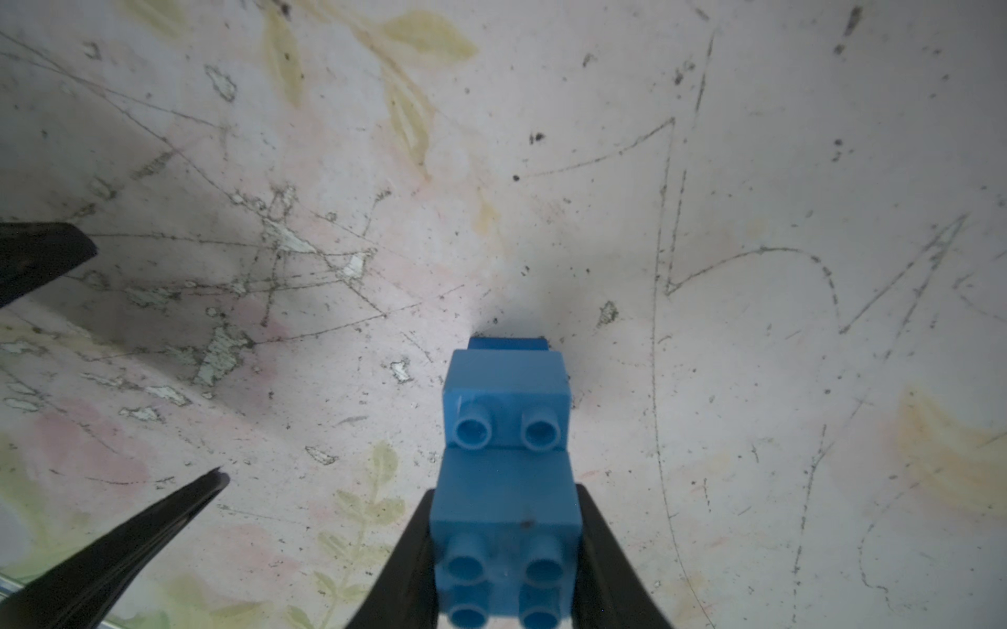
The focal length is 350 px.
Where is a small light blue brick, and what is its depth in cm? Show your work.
Location: (505, 387)
Edges: (443, 399), (570, 400)
Size in the image = sqrt((570 - 443)^2 + (400 - 399)^2) = 127 px
Real size ≈ 3.1 cm
Distance = focal length * real size / size in the image = 350 * 3.1 / 127 = 8.5 cm
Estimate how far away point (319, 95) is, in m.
0.12
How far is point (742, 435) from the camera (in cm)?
15.7
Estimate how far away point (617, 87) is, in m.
0.11
